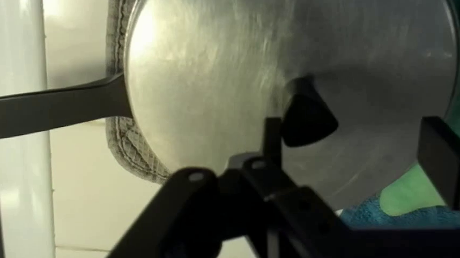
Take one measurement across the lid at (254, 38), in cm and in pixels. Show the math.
True span ≈ 15.4 cm
Edges: (132, 10), (454, 84)
Span in the image = √((454 − 132)² + (84 − 10)²) = 330 px
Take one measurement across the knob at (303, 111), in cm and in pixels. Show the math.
True span ≈ 2.0 cm
Edges: (281, 126), (323, 100)
Span in the image = √((323 − 281)² + (126 − 100)²) = 49 px
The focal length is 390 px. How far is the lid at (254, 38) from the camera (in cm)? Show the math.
Distance = focal length × true span ÷ span in the image = 390 × 15.4 ÷ 330 = 18.2 cm
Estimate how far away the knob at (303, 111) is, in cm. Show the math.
Distance = focal length × true span ÷ span in the image = 390 × 2.0 ÷ 49 = 15.9 cm
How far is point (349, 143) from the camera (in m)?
0.197
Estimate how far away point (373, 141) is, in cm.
19.8
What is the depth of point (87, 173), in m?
0.284
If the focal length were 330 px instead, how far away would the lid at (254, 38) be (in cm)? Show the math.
Distance = focal length × true span ÷ span in the image = 330 × 15.4 ÷ 330 = 15.4 cm
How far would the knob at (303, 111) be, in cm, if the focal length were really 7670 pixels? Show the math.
Distance = focal length × true span ÷ span in the image = 7670 × 2.0 ÷ 49 = 313.1 cm
